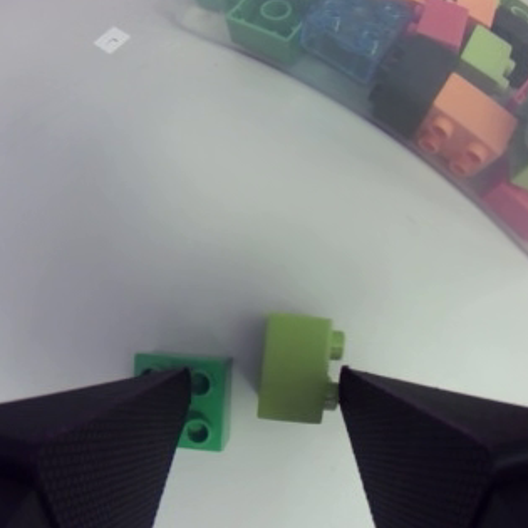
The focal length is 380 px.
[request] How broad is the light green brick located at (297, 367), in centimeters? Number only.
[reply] 2.1
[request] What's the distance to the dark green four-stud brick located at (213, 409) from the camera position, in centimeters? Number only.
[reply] 11.6
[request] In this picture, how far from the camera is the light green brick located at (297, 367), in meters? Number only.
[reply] 0.112
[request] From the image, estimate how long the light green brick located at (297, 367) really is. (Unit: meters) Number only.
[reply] 0.033
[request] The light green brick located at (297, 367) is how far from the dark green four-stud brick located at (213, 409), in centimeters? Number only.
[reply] 3.1
